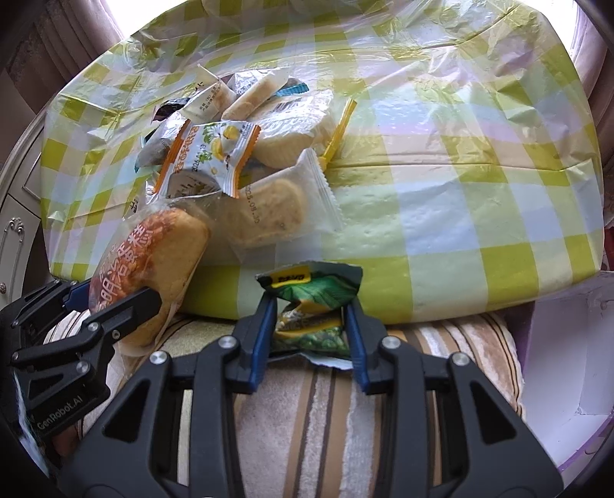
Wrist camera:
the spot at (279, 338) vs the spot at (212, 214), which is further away spot at (212, 214)
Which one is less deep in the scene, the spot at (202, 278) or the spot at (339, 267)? spot at (339, 267)
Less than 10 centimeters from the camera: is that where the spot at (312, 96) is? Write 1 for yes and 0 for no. 0
